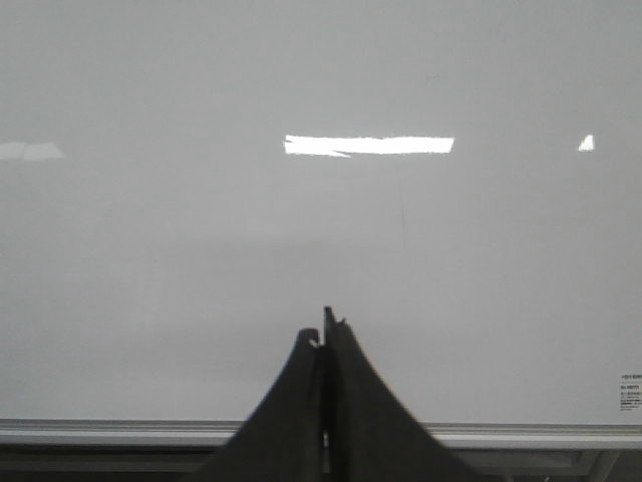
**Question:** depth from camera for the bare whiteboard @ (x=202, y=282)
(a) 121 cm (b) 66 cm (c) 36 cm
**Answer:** c

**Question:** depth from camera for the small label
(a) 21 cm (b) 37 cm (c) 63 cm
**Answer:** b

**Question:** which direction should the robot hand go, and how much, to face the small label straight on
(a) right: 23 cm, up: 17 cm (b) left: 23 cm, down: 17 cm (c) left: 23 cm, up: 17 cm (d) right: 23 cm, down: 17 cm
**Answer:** d

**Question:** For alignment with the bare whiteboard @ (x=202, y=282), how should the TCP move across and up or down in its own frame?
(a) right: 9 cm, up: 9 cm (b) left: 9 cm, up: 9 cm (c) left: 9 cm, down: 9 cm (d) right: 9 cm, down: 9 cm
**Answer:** c

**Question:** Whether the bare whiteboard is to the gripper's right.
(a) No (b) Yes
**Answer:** a

